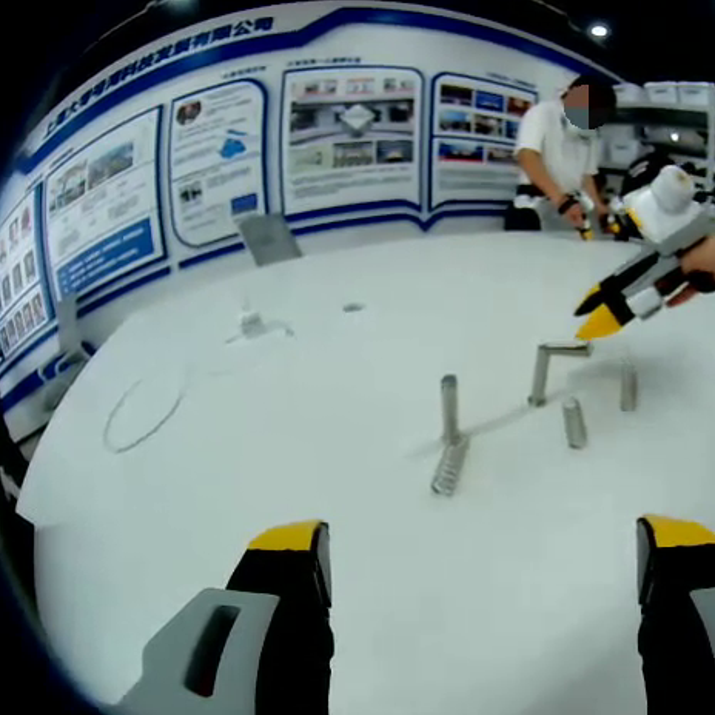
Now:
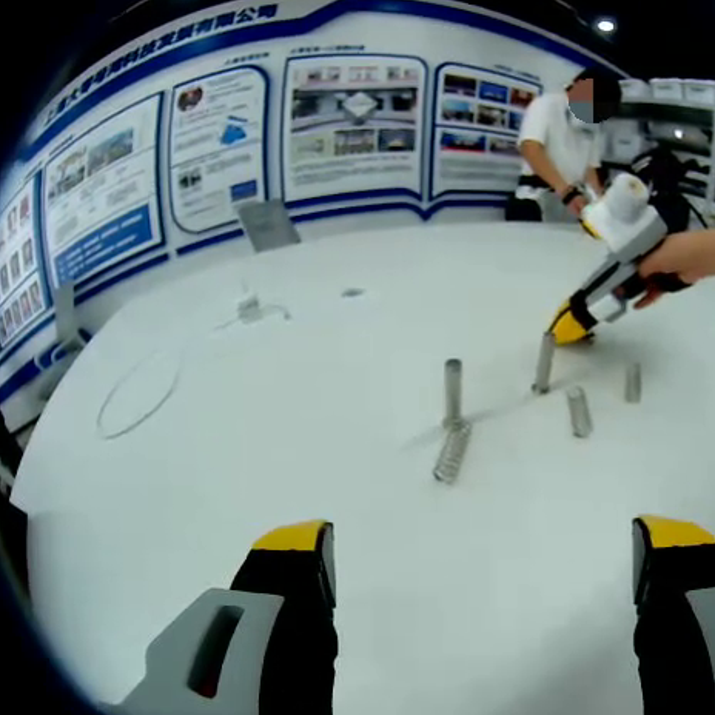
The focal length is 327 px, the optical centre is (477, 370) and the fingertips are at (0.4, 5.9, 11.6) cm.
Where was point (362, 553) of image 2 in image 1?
[363, 564]
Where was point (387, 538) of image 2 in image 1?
[387, 548]
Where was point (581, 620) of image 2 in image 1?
[579, 624]
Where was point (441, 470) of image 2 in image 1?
[439, 483]
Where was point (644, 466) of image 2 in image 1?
[641, 474]
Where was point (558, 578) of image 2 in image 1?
[556, 585]
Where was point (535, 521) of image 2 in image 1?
[532, 530]
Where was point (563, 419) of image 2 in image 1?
[559, 431]
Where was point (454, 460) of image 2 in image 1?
[452, 473]
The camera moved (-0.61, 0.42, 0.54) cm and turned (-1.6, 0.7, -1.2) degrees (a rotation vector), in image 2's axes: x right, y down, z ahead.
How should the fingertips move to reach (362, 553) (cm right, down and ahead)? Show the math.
Same point in image 1: (363, 564)
Lens distortion: too large to triangulate
Depth by eye ≈ 15.8 cm
Right of the camera ≈ -6.6 cm
Down from the camera ≈ 10.5 cm
From the fingertips = (right, down, depth) − fingertips = (-6.6, 10.5, 15.8) − (0.4, 5.9, 11.6) = (-7.0, 4.6, 4.2) cm
Would closing now pinch that exact spot? no
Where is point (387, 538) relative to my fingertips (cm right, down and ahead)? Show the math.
Same point in image 1: (387, 548)
Lens distortion: too large to triangulate
Depth by eye ≈ 16.9 cm
Right of the camera ≈ -5.3 cm
Down from the camera ≈ 9.9 cm
From the fingertips = (right, down, depth) − fingertips = (-5.3, 9.9, 16.9) − (0.4, 5.9, 11.6) = (-5.7, 4.0, 5.3) cm
Would closing now pinch that exact spot? no
